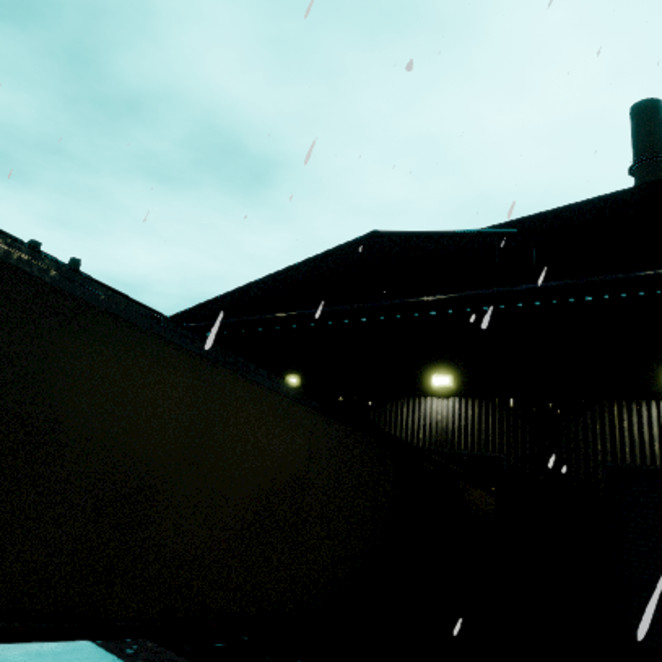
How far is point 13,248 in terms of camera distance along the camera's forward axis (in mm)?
3807

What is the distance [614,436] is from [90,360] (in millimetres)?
11430

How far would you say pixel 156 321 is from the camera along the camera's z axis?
16.2ft

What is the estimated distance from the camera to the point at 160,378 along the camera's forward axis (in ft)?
16.1

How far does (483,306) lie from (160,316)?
491 centimetres

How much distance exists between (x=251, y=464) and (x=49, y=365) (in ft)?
8.86

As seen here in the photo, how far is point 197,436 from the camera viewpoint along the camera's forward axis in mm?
5278

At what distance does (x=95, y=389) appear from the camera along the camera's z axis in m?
4.31

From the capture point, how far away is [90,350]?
429 cm

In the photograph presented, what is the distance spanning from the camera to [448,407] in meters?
14.3

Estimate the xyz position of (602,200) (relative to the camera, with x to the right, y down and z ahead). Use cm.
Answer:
(668, -329, 1418)

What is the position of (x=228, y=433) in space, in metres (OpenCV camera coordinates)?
(-1.16, 1.13, 5.66)

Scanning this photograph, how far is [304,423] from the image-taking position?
6.87m

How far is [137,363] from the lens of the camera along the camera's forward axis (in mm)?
4701

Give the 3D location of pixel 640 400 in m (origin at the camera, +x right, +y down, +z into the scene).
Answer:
(6.38, 1.47, 12.15)
